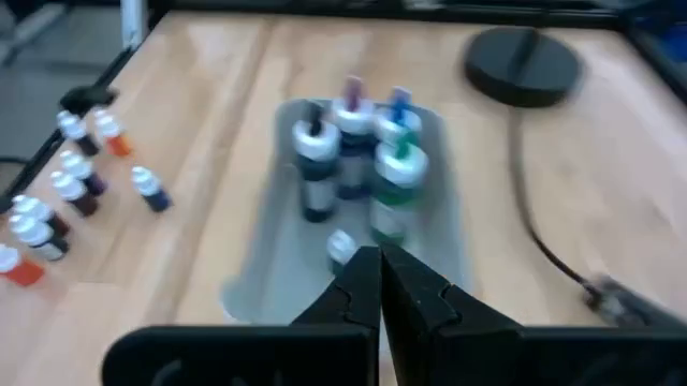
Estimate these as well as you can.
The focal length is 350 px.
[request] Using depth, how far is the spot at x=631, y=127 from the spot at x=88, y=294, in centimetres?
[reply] About 57.4 centimetres, straight-line.
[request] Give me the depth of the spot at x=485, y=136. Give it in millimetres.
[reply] It's roughly 391 millimetres from the lens.
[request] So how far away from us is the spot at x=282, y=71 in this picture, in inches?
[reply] I'd estimate 18.2 inches.
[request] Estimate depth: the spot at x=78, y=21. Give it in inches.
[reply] 86.5 inches or so.
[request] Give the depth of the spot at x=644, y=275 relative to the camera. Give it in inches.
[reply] That's 11.4 inches.
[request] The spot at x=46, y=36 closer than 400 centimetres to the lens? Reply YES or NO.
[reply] YES
